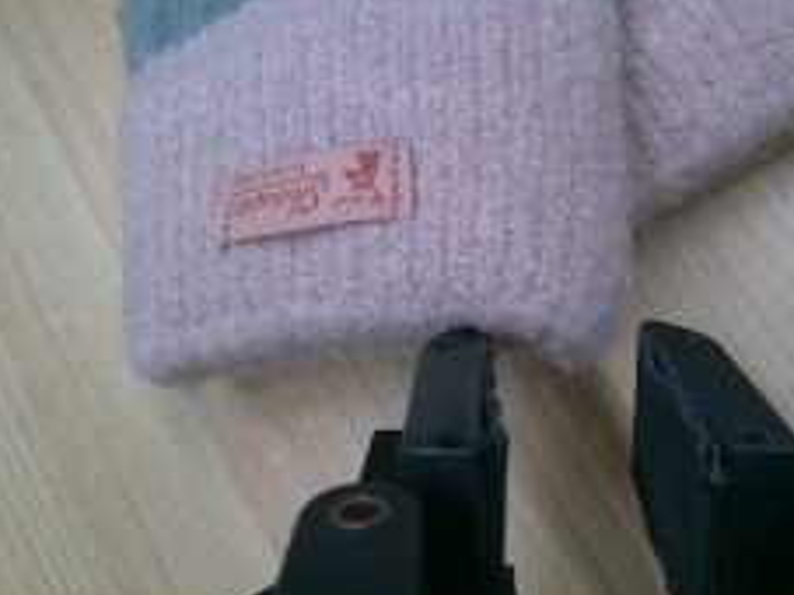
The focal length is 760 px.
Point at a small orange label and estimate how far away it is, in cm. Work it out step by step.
Position in the image: (320, 194)
Opposite edges: (309, 156), (321, 229)
Span in the image = sqrt((321 - 309)^2 + (229 - 156)^2) = 74 px
Physical span ≈ 1.1 cm
Depth = focal length * physical span / span in the image = 760 * 1.1 / 74 = 11.3 cm
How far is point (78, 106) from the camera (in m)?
0.150
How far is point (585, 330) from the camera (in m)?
0.097
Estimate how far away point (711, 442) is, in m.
0.072
